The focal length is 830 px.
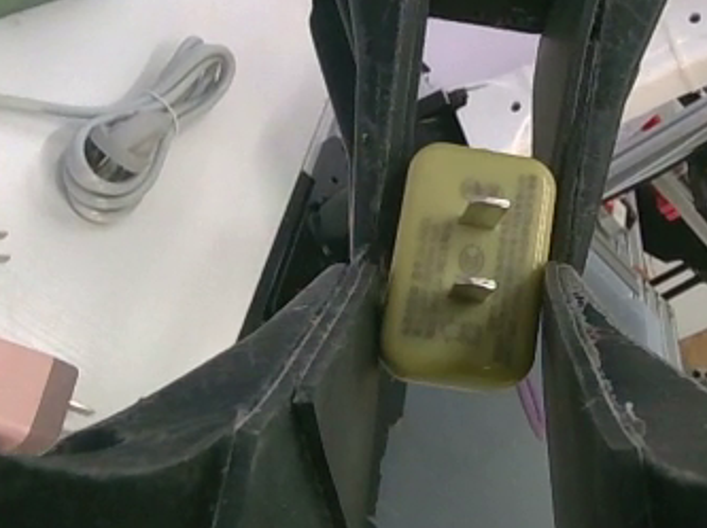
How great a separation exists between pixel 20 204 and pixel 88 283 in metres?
0.052

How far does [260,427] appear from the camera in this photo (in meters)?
0.077

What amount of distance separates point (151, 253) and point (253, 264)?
0.074 m

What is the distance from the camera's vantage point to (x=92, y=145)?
1.542 ft

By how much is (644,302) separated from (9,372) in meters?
0.818

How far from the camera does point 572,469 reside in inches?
3.11

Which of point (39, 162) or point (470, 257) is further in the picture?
point (39, 162)

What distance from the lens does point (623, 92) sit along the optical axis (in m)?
0.144

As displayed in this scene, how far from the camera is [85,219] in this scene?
18.85 inches

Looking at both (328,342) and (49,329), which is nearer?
(328,342)

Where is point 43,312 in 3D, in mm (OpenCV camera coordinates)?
(-149, 22, 437)

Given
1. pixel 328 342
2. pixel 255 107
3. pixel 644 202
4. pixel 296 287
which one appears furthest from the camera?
pixel 644 202

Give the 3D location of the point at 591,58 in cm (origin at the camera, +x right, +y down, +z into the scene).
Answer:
(4.3, -3.7, 14.4)

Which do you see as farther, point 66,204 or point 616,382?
point 66,204

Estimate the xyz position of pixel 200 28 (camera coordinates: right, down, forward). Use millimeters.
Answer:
(-111, -173, 620)

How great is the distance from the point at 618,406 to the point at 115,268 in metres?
0.428

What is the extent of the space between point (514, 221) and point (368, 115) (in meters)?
0.032

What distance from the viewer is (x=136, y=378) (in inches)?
18.05

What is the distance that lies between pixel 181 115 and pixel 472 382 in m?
0.440

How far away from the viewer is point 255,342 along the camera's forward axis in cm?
10.5

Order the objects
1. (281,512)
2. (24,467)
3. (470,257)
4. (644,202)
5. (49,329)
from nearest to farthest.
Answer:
1. (24,467)
2. (281,512)
3. (470,257)
4. (49,329)
5. (644,202)

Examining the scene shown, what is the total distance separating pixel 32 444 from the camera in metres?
0.380

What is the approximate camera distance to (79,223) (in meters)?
0.475
